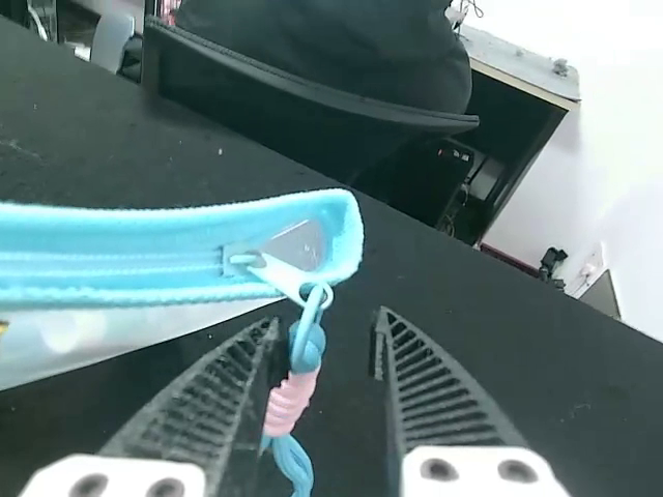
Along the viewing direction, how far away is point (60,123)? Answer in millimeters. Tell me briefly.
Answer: From the lens, point (60,123) is about 422 mm away.
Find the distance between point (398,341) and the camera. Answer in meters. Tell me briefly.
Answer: Measured from the camera, point (398,341) is 0.120 m away.
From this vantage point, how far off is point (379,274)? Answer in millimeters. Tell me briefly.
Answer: Measured from the camera, point (379,274) is 388 mm away.
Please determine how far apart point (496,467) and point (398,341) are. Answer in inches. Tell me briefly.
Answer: Measured in 3D, the distance from point (496,467) to point (398,341) is 1.7 in.
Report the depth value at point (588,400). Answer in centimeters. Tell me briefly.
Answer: Point (588,400) lies at roughly 34.8 cm from the camera.
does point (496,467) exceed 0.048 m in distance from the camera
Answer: Yes
